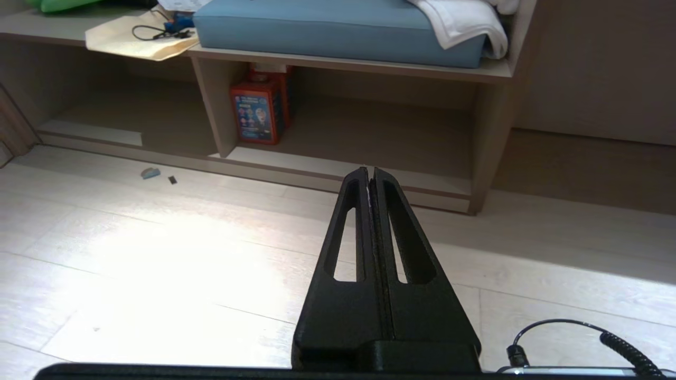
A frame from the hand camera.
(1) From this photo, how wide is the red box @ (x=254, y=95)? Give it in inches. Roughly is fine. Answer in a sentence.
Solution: The real width of the red box @ (x=254, y=95) is roughly 6 in.
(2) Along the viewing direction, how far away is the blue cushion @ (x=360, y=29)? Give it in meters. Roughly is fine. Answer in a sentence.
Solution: In camera coordinates, the blue cushion @ (x=360, y=29) has a depth of 0.79 m.
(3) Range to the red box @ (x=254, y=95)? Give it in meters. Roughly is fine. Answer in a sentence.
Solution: In camera coordinates, the red box @ (x=254, y=95) has a depth of 1.08 m.
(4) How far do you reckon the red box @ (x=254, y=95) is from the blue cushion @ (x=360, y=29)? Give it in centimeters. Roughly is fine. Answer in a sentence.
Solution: The straight-line distance between the red box @ (x=254, y=95) and the blue cushion @ (x=360, y=29) is 43 cm.
